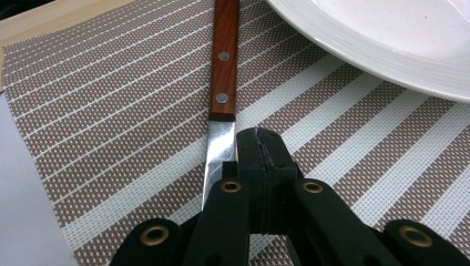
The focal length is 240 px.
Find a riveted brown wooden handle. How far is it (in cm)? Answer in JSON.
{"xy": [222, 111], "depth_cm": 10.1}
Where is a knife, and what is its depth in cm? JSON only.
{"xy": [222, 94], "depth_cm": 11.8}
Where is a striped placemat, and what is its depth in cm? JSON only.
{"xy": [106, 79], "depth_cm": 13.3}
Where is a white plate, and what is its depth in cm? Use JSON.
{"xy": [401, 38], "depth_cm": 14.7}
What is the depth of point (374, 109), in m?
0.130
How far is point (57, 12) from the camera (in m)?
0.190
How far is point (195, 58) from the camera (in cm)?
14.2
